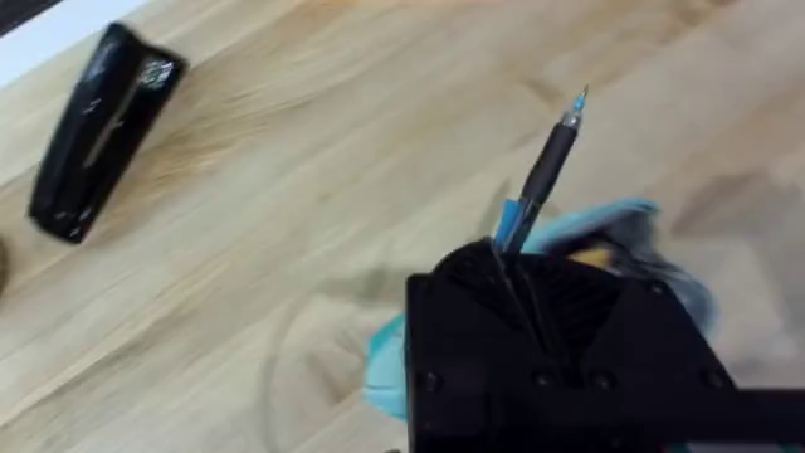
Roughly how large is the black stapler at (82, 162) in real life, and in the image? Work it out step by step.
True size ≈ 17.0 cm
Endpoints: (45, 231), (148, 45)
Apparent size = sqrt((148 - 45)^2 + (231 - 45)^2) = 213 px
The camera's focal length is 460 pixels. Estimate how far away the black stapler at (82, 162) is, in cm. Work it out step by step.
Depth = focal length * true size / apparent size = 460 * 17.0 / 213 = 36.7 cm
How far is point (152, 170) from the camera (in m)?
0.402
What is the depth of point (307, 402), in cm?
35.4
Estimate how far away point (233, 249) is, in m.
0.383
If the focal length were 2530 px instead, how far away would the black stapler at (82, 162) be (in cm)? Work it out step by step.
Depth = focal length * true size / apparent size = 2530 * 17.0 / 213 = 201.9 cm
